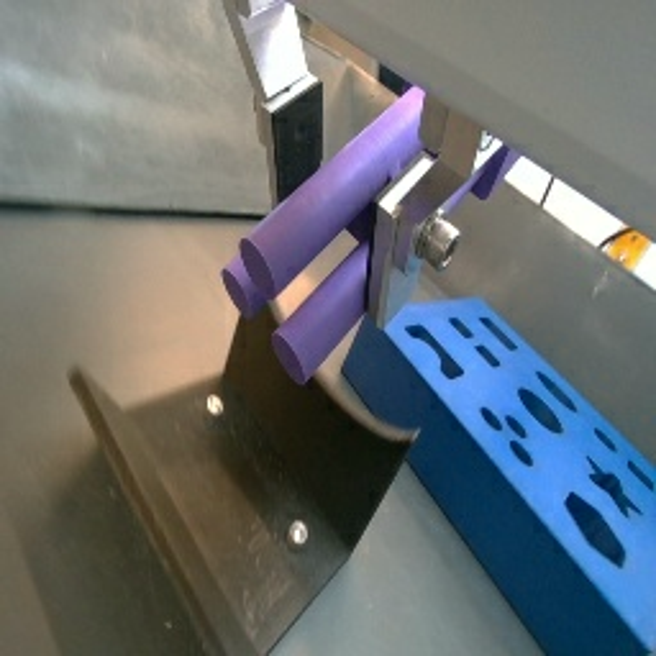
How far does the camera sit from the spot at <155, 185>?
37.1 cm

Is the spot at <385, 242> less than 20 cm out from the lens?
yes

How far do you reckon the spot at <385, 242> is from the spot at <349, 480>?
12.9 cm

